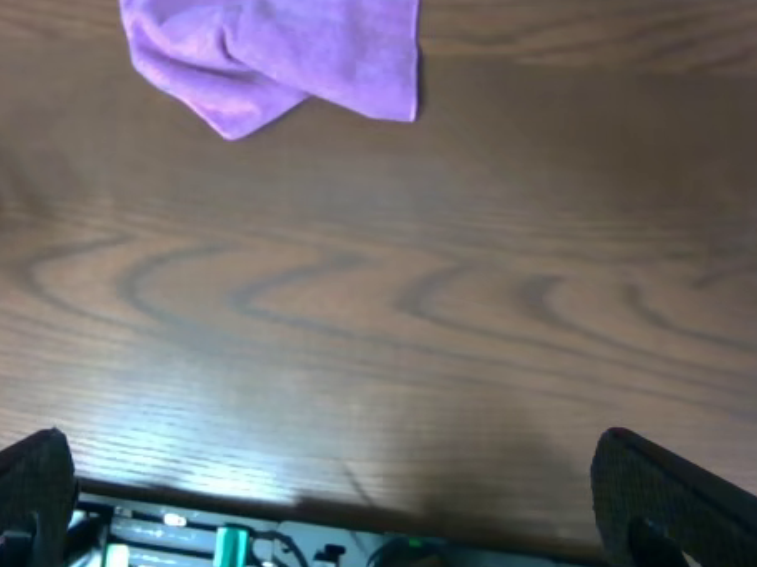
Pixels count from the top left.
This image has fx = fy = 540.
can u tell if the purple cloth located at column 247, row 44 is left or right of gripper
left
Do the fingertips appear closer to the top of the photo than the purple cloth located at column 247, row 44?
no
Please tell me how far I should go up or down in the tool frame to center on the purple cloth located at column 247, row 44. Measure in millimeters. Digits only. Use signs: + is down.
-61
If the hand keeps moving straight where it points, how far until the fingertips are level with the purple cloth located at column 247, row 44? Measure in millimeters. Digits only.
388
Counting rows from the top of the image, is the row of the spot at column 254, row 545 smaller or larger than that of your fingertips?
larger
